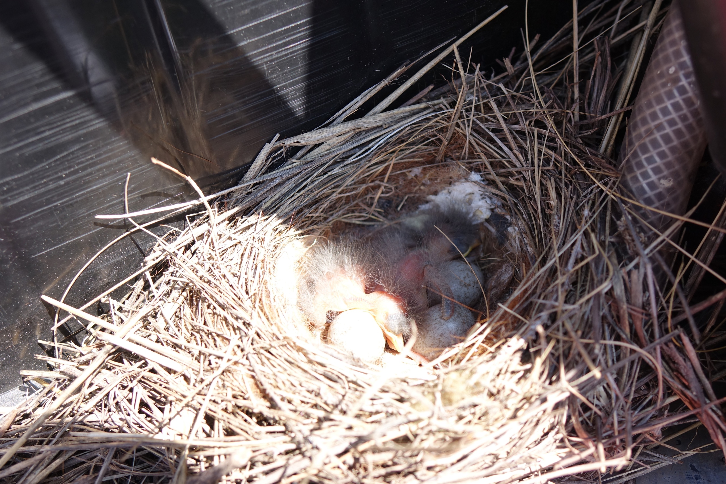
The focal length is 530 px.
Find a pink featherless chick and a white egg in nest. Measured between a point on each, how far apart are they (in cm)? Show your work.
Pink featherless chick: at (350, 288), depth: about 15.5 cm
White egg in nest: at (442, 330), depth: about 14.2 cm
Offset across the image: about 2.7 cm
Depth offset = 15.5 - 14.2 = 1.3 cm
Distance = sqrt(offset across the image^2 + depth offset^2) = sqrt(2.7^2 + 1.3^2) = 3.0 cm
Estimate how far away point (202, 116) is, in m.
0.141
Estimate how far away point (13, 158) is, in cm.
12.3
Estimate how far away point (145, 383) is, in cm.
13.0
